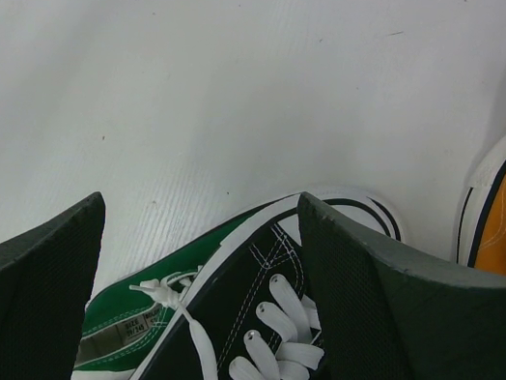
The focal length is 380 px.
Counting items across the picture from one side, which side, right or left, should you count from for the black shoe located at (283, 303) to be counted after the green shoe located at (148, 318)? left
If the green shoe located at (148, 318) were slid straight toward the black shoe located at (283, 303), would it move left or right across the image? right
